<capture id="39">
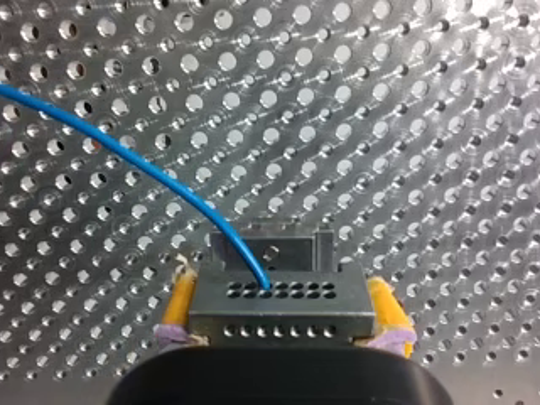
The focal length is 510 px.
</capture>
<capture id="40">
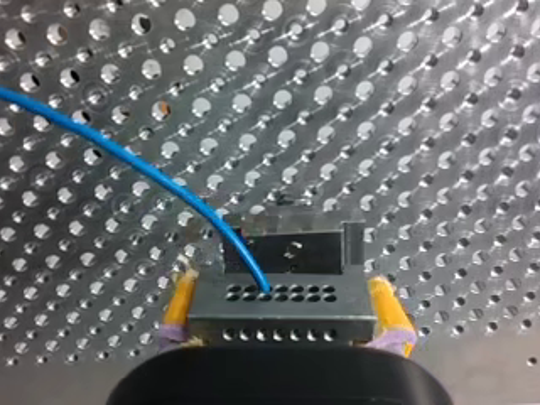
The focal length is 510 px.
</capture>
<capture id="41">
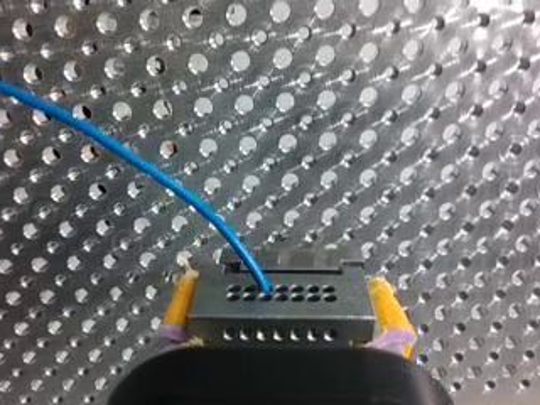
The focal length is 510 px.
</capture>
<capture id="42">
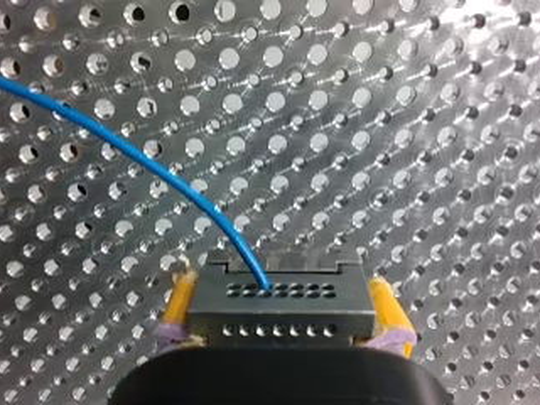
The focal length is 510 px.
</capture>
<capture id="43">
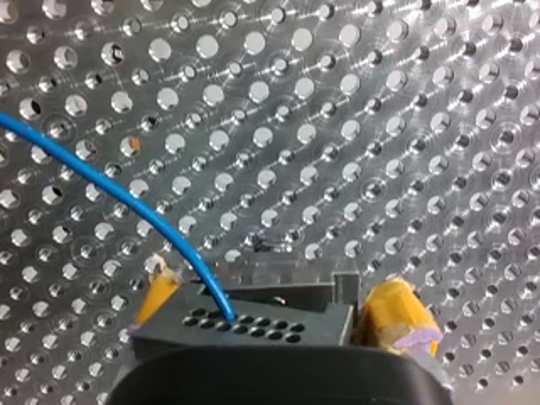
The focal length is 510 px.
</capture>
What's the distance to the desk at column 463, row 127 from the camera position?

23.6 cm, roughly.

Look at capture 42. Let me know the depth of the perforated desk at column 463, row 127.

It's roughly 24.6 cm from the lens.

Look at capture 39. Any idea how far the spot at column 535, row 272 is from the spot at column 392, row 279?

Around 8.8 cm, point to point.

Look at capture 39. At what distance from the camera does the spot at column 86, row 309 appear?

Around 32.7 cm.

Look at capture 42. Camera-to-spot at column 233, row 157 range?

The spot at column 233, row 157 sits about 25.2 cm away.

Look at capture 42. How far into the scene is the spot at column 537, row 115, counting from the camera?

Maybe 24.4 cm.

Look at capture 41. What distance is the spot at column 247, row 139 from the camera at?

The camera is 25.9 cm from the spot at column 247, row 139.

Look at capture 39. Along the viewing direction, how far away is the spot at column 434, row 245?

30.7 cm or so.

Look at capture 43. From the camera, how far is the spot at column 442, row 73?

22.8 cm from the camera.

